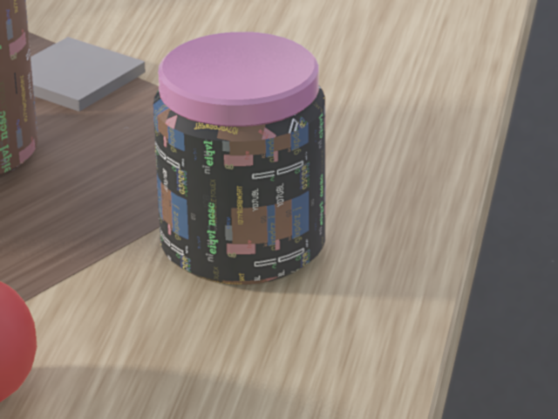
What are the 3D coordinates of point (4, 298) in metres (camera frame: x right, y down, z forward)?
(-0.125, 0.041, 0.903)

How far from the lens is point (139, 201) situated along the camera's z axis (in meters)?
1.084

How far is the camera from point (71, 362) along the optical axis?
95.4 centimetres

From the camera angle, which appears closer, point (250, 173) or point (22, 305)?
point (22, 305)

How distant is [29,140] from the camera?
3.650 feet

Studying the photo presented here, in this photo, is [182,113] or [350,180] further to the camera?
[350,180]

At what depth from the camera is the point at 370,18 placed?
128.2cm

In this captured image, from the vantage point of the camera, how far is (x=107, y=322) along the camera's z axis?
983 millimetres

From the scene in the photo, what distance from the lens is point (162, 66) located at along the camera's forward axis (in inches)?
38.90

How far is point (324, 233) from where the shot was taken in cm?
103.0

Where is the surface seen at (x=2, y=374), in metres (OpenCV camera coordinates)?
(-0.125, 0.074, 0.895)

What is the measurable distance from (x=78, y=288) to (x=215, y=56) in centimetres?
13.7

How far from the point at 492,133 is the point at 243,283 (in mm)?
213

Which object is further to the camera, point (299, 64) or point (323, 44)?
point (323, 44)

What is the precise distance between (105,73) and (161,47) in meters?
0.061

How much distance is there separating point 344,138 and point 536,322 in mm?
1071

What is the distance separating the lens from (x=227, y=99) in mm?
957
